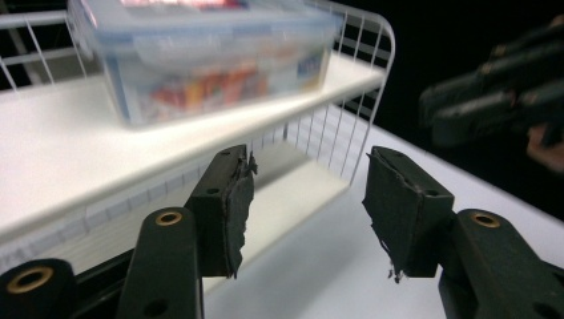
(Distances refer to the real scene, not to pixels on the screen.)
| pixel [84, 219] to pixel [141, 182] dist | 25.2 centimetres |
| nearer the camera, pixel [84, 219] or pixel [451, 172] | pixel [84, 219] |
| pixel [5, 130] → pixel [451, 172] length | 60.9 centimetres |
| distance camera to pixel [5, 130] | 19.3 centimetres |
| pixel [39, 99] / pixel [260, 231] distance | 26.3 centimetres |
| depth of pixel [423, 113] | 19.7 centimetres |
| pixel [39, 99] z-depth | 22.7 centimetres |
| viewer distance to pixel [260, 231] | 37.5 centimetres |
